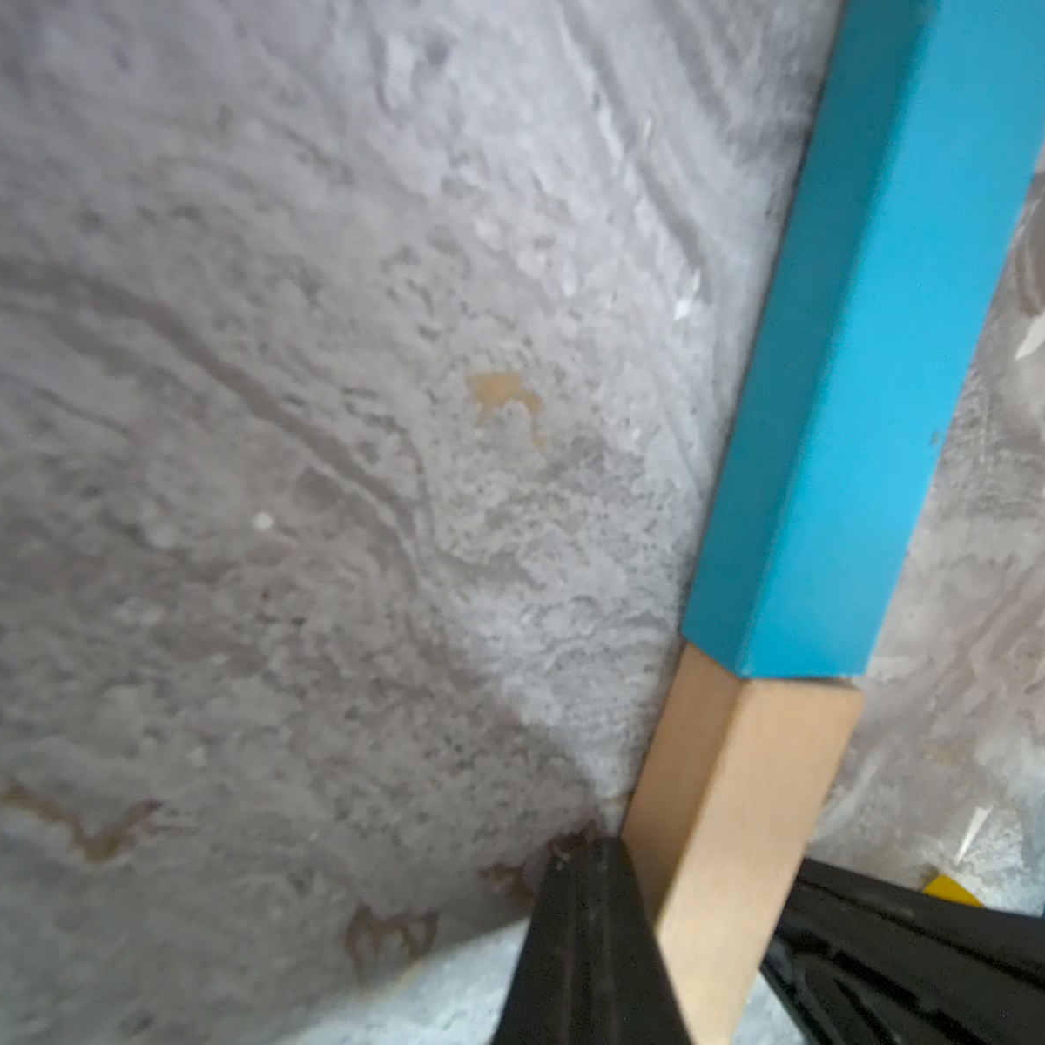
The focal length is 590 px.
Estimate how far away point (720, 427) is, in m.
0.086
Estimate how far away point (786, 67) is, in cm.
7.5
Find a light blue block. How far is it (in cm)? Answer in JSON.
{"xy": [947, 74], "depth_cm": 6.8}
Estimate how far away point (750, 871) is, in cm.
9.2
